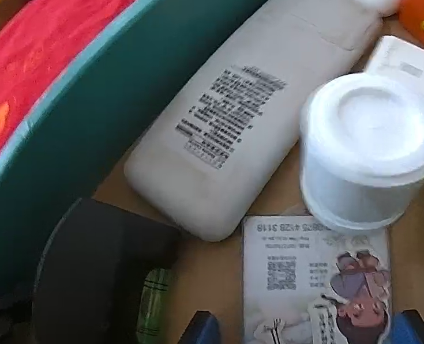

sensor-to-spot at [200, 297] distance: 0.133 meters
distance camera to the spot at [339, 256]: 0.123 meters
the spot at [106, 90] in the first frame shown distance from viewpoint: 0.134 meters
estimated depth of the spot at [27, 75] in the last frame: 0.210 meters
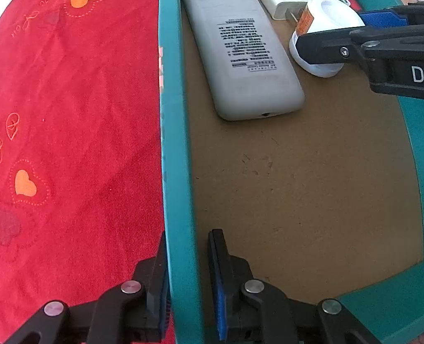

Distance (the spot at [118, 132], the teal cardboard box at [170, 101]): 0.064 meters
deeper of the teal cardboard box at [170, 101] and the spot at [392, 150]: The spot at [392, 150]
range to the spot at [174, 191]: 0.084 meters
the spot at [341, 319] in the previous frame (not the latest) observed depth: 0.114 meters
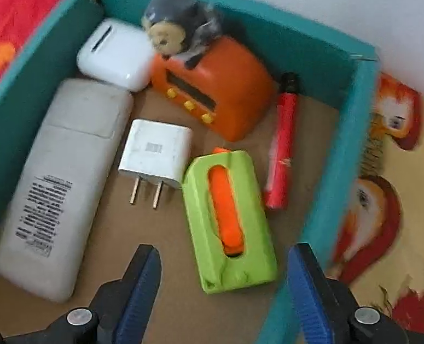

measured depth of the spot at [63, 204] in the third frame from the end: 0.148 meters
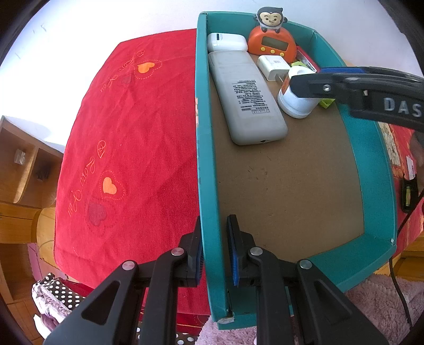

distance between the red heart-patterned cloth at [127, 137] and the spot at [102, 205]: 0.074 meters
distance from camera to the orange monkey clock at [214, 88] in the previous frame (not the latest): 0.165 meters
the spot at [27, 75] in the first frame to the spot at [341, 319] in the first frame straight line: 0.231 meters
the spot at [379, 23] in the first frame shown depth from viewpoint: 0.146 meters
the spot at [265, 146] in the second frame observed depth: 0.146 meters
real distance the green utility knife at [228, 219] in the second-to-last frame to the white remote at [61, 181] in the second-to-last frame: 0.095 meters
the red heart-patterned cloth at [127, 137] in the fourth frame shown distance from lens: 0.148 meters
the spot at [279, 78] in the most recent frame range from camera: 0.161 meters
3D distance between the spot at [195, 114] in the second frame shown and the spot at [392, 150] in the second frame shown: 0.145 meters
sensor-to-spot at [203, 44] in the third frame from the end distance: 0.141 meters
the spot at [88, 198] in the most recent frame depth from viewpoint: 0.134 meters
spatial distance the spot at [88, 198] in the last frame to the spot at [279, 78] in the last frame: 0.259 meters
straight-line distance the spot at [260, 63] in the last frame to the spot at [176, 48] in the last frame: 0.127 meters
